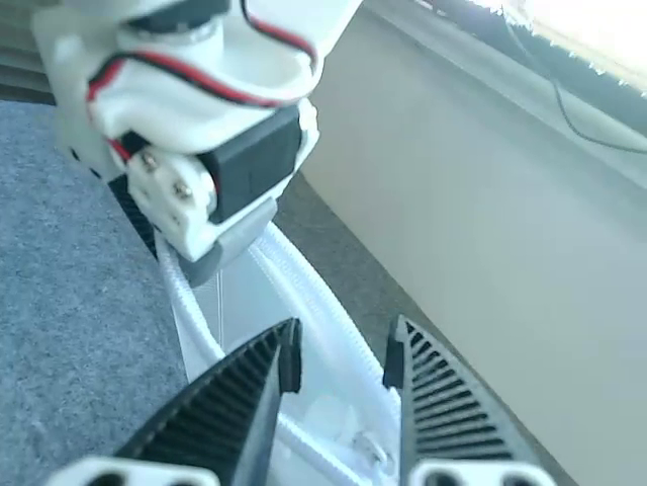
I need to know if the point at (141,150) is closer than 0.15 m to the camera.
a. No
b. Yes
b
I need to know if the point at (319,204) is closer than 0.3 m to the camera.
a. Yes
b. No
b
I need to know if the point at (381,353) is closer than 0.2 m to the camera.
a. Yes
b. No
b
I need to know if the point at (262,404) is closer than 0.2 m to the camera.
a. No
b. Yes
b
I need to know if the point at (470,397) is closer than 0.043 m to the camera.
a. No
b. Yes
a
